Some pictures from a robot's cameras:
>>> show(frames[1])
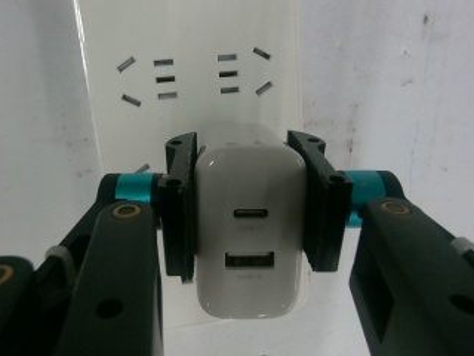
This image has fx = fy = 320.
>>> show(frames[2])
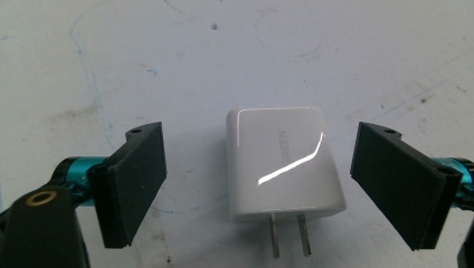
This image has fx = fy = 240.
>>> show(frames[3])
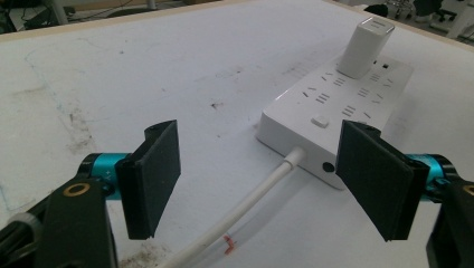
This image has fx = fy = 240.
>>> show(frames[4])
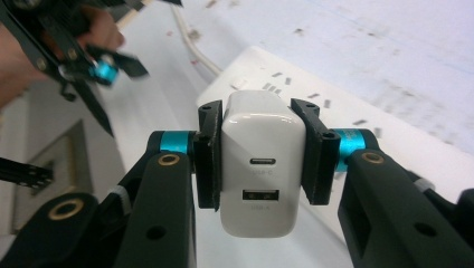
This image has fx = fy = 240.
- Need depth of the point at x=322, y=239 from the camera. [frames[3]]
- Approximately 156 mm
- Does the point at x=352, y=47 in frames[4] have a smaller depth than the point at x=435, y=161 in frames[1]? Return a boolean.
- False
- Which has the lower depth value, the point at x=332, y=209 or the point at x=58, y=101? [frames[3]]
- The point at x=332, y=209
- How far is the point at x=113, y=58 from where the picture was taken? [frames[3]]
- Approximately 292 mm
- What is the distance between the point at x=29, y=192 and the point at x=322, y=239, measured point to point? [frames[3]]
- Approximately 194 mm
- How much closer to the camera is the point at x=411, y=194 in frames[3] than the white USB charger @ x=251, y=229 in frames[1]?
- 22 mm
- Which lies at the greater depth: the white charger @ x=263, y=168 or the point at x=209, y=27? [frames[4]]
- The point at x=209, y=27
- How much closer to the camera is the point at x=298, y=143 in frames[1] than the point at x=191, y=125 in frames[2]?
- 31 mm
